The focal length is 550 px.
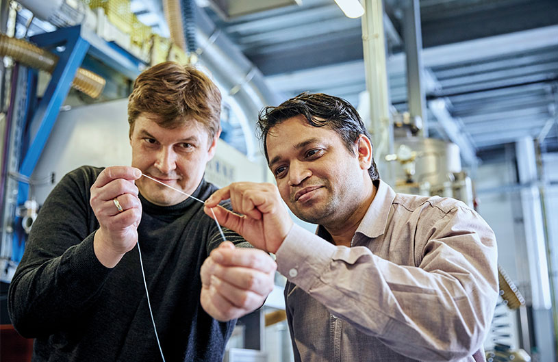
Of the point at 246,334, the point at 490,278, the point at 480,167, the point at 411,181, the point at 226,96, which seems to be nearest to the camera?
the point at 490,278

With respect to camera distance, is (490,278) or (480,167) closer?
(490,278)

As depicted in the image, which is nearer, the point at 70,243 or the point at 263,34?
the point at 70,243

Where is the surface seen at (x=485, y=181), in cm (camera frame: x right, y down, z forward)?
(316, 0, 835)

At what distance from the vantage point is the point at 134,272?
4.29 feet

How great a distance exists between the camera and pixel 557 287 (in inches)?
281

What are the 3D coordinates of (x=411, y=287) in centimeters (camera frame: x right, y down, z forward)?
(21, 17, 88)

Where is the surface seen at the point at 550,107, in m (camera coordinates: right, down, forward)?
(3.33, -0.91, 6.73)

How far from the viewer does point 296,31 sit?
4895 mm

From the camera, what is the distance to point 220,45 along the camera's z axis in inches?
157

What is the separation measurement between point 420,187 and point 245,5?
1572mm

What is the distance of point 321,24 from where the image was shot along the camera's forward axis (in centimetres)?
479

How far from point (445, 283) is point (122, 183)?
2.00ft

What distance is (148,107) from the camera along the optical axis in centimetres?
133

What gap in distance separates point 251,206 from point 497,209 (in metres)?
7.98

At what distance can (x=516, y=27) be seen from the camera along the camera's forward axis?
14.8 ft

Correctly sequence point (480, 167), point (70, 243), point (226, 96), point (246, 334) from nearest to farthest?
point (70, 243) → point (246, 334) → point (226, 96) → point (480, 167)

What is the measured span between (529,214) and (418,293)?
7557 mm

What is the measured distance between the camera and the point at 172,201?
1.37 m

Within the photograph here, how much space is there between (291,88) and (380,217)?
4663mm

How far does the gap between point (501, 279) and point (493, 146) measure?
6394mm

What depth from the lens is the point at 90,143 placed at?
2.33 m
